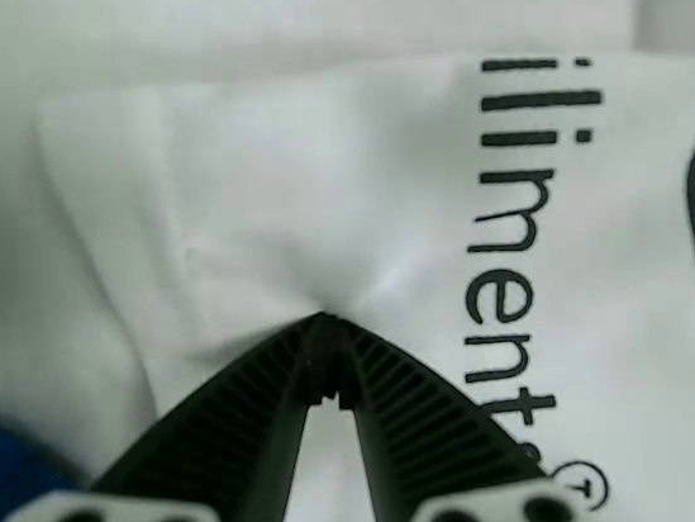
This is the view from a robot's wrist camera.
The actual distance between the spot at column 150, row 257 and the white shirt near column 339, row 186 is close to 1.8 inches.
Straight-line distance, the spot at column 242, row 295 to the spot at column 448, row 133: 2.4 inches.
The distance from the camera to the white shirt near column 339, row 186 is 5.1 inches.
